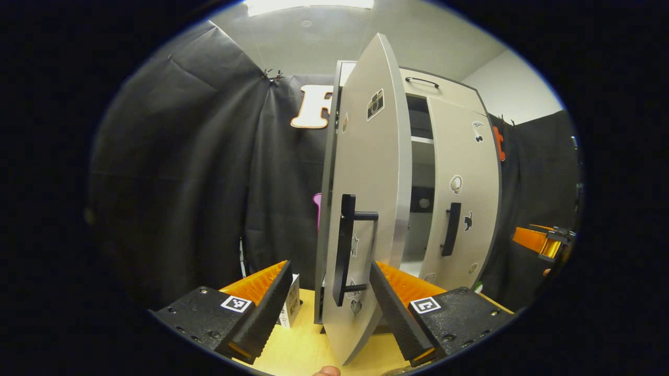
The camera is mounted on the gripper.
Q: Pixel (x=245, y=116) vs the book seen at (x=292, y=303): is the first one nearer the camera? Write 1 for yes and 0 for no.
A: 0
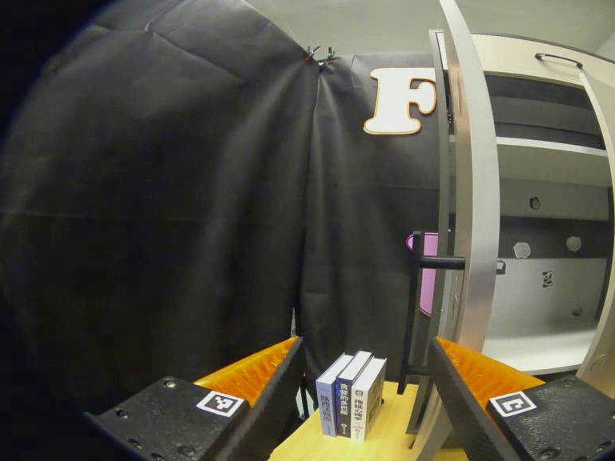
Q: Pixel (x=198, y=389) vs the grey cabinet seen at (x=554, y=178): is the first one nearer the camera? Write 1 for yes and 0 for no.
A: 1
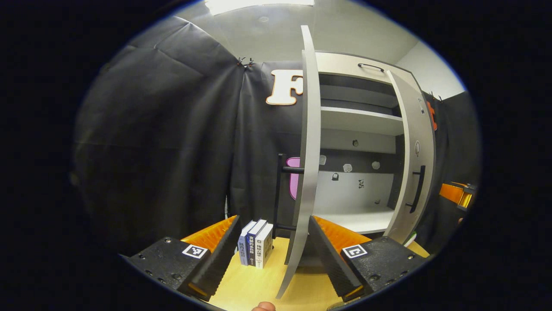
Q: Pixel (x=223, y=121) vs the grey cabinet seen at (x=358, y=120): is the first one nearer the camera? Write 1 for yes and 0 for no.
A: 0
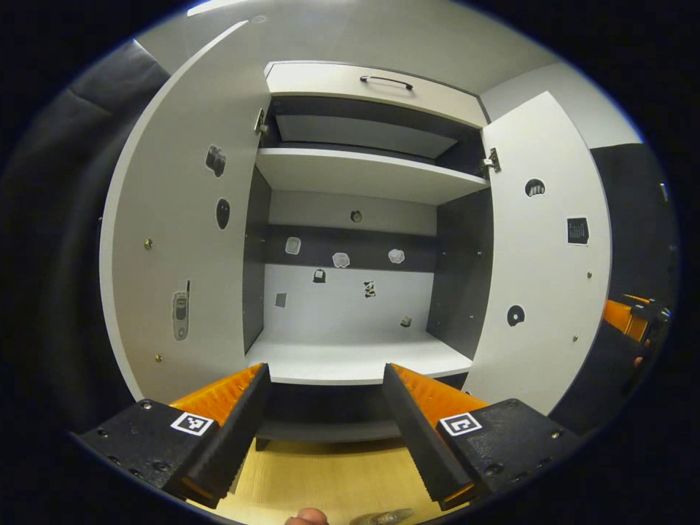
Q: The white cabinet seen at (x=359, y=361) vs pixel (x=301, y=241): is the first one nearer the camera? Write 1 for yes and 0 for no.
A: 1
